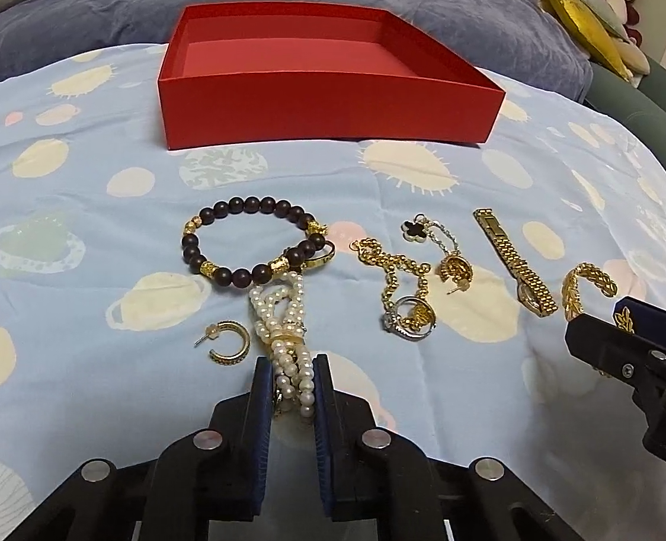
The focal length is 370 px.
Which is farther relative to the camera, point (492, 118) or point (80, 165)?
point (492, 118)

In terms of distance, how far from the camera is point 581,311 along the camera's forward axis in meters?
0.138

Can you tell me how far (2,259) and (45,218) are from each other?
0.034 metres

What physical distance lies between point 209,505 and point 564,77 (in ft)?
4.225

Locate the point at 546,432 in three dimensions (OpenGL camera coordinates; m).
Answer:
(0.096, -0.070, -0.131)

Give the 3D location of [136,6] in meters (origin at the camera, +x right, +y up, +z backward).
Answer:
(-0.406, 0.585, -0.559)

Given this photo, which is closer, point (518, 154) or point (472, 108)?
point (472, 108)

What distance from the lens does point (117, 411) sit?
0.107 m

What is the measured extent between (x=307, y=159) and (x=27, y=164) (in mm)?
192

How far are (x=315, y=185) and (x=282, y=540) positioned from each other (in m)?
0.171

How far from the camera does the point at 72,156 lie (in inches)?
7.38

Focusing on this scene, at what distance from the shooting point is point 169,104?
18.1 cm

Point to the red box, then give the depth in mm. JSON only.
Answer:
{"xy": [323, 112], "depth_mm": 211}

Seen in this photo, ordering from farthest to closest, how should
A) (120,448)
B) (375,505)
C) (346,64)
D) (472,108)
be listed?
(346,64), (472,108), (120,448), (375,505)

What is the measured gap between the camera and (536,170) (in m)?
0.270

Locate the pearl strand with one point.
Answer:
(287,355)

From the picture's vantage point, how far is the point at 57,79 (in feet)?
0.839

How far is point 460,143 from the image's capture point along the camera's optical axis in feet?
0.869

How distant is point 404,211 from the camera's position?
20.0cm
